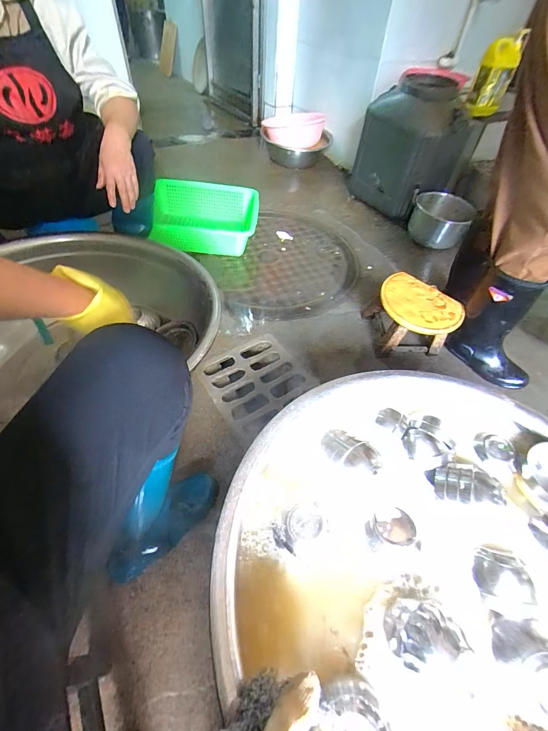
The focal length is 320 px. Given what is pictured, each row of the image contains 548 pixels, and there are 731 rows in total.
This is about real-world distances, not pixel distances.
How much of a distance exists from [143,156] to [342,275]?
0.787 metres

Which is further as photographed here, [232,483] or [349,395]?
[349,395]

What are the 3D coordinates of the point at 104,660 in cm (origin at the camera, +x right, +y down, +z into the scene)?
(-26.8, 46.7, 51.0)

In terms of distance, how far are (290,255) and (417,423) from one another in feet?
3.056

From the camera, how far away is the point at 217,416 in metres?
0.842

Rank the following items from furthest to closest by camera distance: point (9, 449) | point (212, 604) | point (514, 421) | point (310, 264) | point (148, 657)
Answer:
1. point (310, 264)
2. point (514, 421)
3. point (148, 657)
4. point (212, 604)
5. point (9, 449)

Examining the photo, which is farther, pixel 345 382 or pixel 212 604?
pixel 345 382

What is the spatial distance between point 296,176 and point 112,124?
1.238 meters

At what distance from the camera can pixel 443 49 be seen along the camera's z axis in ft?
5.589

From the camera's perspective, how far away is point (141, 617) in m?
0.550

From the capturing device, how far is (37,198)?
0.972m

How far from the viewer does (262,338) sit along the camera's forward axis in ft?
3.397

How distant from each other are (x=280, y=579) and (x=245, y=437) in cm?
35.7

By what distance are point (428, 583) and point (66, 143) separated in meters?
1.278

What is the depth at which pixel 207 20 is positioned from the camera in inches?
73.18

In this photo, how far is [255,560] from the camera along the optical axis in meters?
0.498

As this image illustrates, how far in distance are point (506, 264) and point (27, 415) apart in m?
0.930

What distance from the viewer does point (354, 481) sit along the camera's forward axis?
0.565 m

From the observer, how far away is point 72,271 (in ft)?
1.486

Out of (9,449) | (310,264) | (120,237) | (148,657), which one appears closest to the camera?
(9,449)

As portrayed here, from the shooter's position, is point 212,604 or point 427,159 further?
point 427,159

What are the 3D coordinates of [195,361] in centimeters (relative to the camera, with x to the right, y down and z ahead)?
(-15.8, -0.7, 64.8)

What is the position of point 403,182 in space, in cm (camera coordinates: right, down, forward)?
(56.9, -80.6, 141.7)
